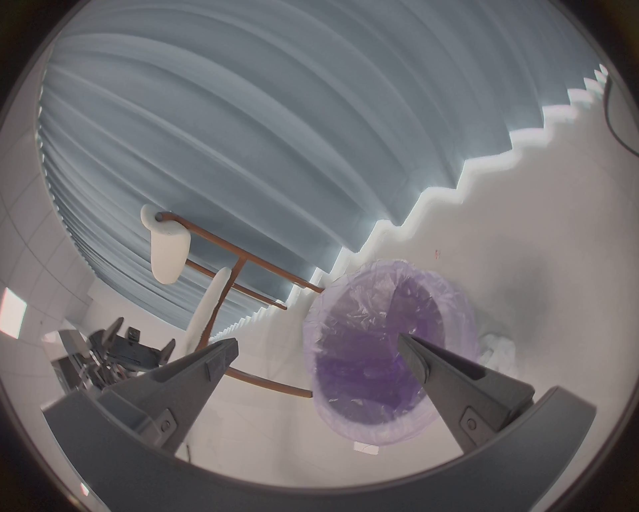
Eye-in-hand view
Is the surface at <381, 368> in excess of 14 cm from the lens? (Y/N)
Y.

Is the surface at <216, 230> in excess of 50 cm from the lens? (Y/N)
Y.

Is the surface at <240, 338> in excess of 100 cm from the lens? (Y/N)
Y.

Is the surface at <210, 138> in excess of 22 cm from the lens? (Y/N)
Y.

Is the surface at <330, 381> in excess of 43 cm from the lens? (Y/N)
N.

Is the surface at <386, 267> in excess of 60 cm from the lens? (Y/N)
N.

